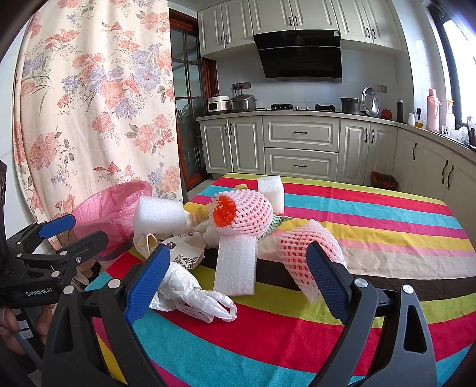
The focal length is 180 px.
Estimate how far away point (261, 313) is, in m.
0.199
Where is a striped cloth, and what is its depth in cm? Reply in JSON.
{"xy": [392, 249], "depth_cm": 24.1}
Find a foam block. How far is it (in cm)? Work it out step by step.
Location: (235, 274)
Edges: (216, 263), (256, 266)
Span in the image = √((256 − 216)² + (266 − 263)²) = 40 px
Real span ≈ 5.2 cm
Distance from the camera = focal length × real span / span in the image = 180 × 5.2 / 40 = 23.4 cm
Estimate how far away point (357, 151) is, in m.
1.407
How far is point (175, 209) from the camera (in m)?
0.302
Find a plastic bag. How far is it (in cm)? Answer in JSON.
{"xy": [101, 211], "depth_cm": 44.8}
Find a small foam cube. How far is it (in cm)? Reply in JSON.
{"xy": [156, 215], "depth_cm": 26.7}
